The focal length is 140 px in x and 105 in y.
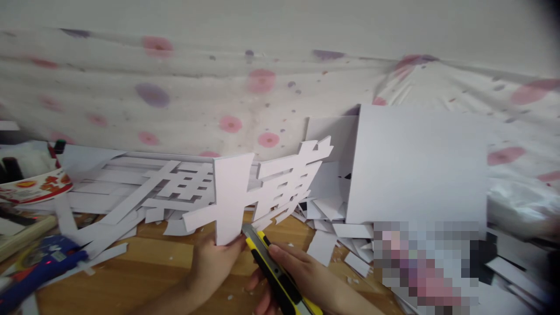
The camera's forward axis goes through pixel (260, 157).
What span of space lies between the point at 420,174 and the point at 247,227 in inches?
19.29

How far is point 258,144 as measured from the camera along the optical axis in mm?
503

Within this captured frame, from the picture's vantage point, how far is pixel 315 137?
1.529 ft

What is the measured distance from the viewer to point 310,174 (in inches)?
11.26

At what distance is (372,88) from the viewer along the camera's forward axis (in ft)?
1.192

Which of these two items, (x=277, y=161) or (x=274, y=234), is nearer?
(x=277, y=161)

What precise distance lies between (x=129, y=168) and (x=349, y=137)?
0.760 metres

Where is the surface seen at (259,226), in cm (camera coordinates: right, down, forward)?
(-0.1, 17.9, 27.1)

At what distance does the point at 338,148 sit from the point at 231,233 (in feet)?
1.542

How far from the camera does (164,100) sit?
1.397 feet

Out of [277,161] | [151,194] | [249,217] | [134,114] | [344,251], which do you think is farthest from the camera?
[134,114]

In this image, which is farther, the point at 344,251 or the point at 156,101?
the point at 156,101

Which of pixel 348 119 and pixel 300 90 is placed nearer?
pixel 300 90

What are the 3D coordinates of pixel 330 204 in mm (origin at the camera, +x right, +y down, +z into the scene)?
(208, 185, 409)

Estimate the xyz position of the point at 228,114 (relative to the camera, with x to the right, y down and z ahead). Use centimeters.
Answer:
(-9.9, -18.2, 44.1)

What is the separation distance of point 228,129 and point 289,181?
13.44 inches

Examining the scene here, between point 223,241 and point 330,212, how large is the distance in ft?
1.018

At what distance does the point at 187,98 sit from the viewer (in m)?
0.419

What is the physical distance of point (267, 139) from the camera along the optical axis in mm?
487

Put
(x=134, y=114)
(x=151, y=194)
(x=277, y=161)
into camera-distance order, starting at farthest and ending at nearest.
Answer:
(x=134, y=114), (x=151, y=194), (x=277, y=161)

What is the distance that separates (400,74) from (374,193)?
0.398 meters

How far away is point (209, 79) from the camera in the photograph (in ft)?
1.242

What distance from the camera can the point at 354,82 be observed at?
1.176 feet
